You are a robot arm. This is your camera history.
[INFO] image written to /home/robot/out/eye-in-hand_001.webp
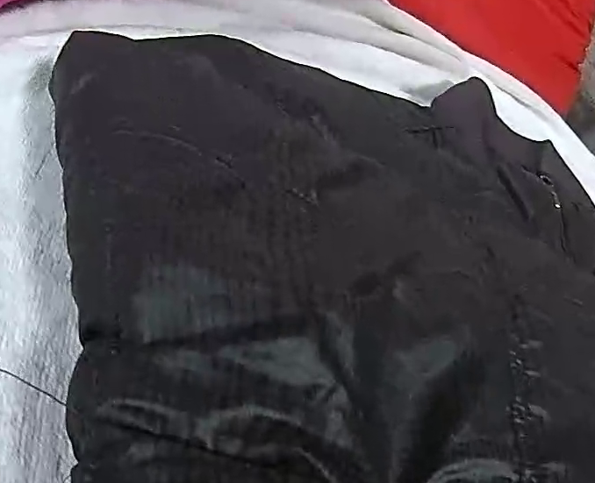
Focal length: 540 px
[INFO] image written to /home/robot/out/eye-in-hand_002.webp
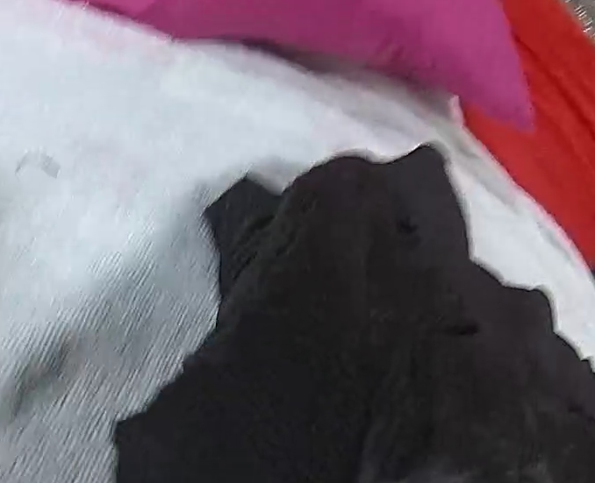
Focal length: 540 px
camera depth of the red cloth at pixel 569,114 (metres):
0.76
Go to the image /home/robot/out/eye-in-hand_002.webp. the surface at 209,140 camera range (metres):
0.26
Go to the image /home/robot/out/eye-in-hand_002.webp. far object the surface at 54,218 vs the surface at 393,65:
surface at 393,65
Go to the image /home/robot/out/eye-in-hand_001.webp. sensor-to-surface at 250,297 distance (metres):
0.13
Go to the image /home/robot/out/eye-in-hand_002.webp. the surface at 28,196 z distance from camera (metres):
0.17
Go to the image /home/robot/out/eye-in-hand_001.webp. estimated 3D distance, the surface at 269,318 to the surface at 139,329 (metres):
0.03
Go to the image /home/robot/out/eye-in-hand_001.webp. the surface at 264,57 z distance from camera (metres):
0.24
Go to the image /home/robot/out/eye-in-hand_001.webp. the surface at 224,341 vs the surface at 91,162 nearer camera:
surface at 224,341
